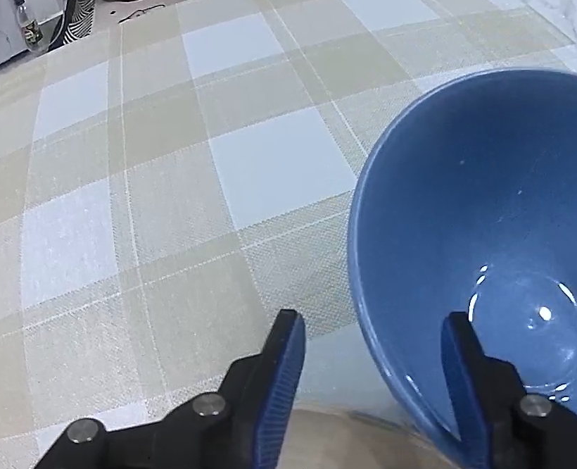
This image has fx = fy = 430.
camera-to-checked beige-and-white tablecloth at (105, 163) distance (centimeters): 33.1
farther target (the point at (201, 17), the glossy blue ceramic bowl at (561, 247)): point at (201, 17)
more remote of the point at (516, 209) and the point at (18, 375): point at (18, 375)
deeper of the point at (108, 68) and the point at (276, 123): point at (108, 68)
